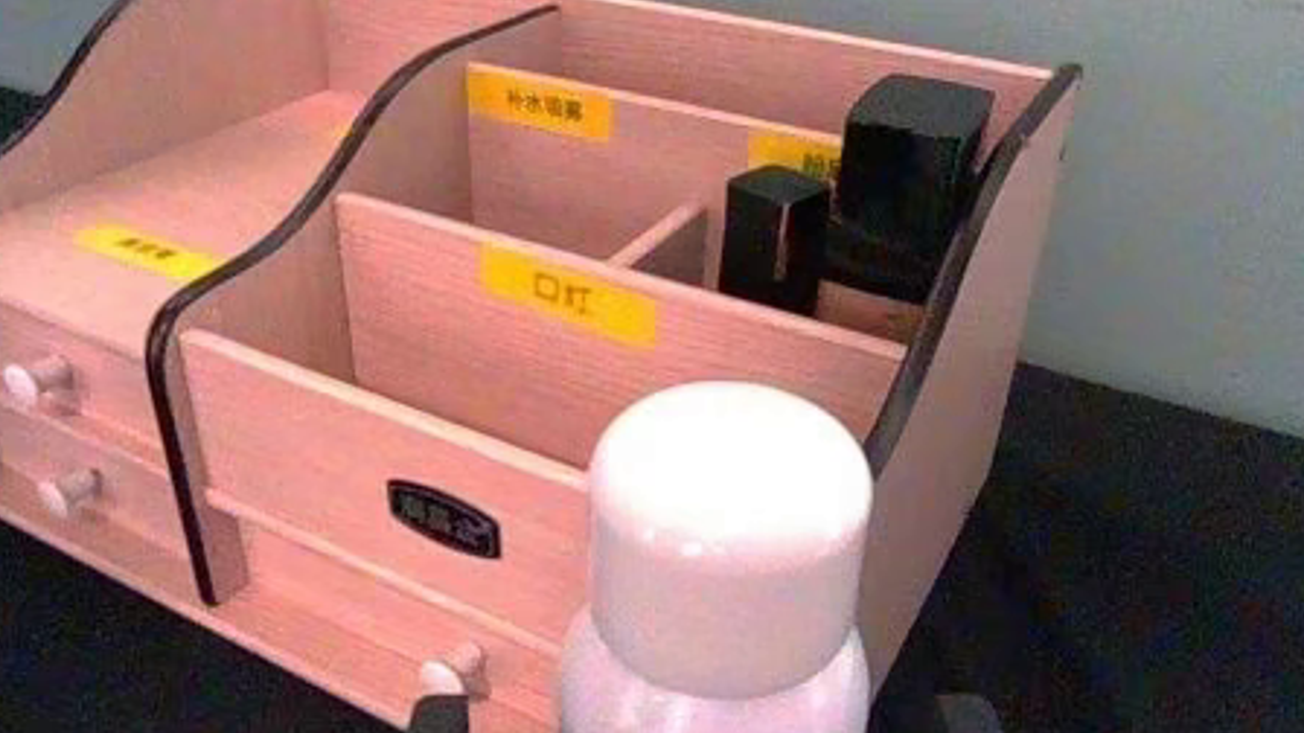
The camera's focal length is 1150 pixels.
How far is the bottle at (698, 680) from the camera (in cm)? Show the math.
Physical size ≈ 4.1 cm
Opposite edges: (563, 679), (868, 683)
Apparent size = √((868 - 563)² + (683 - 679)²) = 305 px
Depth = focal length × physical size / apparent size = 1150 × 4.1 / 305 = 15.5 cm
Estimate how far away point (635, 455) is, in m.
0.139
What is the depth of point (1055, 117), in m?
0.289
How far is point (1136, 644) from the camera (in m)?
0.317
